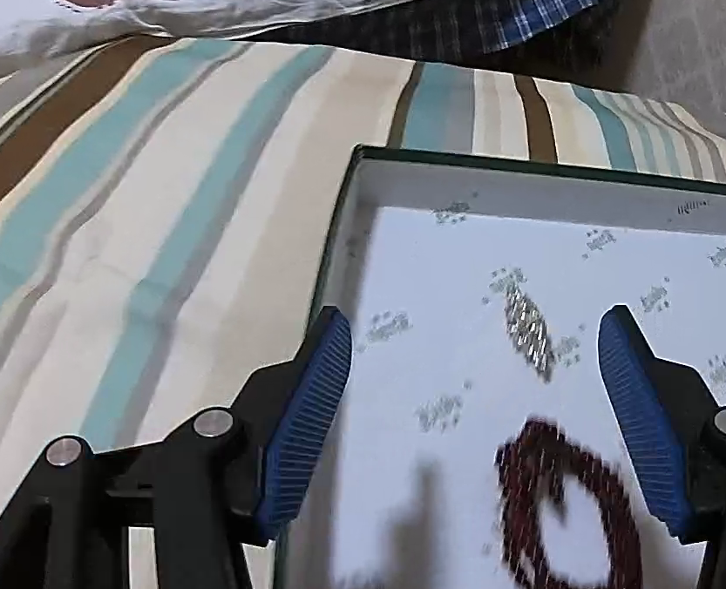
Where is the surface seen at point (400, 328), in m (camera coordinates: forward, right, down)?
(0.223, 0.015, 0.014)

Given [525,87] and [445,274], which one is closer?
[445,274]

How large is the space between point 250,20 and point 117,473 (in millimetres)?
514

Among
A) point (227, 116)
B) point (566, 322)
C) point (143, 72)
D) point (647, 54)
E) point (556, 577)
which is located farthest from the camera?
point (647, 54)

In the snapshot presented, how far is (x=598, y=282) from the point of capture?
23.7 centimetres

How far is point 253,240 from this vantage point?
0.253 metres

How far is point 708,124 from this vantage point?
0.350 meters

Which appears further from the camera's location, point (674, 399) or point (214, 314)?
point (214, 314)

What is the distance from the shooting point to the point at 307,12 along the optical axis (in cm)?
52.1

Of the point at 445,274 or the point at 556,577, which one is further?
the point at 445,274

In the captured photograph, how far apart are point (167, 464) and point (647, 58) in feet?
3.483

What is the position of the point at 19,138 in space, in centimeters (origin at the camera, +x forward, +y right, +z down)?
(30.3, -24.2, -8.8)

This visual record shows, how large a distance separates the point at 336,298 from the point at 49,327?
0.135m

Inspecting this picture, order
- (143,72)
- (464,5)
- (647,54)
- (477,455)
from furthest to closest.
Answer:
1. (647,54)
2. (464,5)
3. (143,72)
4. (477,455)

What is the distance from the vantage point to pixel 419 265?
0.800ft

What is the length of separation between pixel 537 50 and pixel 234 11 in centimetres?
47.7

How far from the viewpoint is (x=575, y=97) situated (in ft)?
1.181

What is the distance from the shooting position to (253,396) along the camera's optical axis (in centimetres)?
9.2

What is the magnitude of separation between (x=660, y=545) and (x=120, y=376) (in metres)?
0.213

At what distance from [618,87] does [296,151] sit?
2.980 ft

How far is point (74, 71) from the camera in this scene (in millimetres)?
368

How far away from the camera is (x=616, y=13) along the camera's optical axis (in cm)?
83.4

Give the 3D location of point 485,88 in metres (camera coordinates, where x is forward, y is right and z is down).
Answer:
(0.355, 0.085, -0.146)
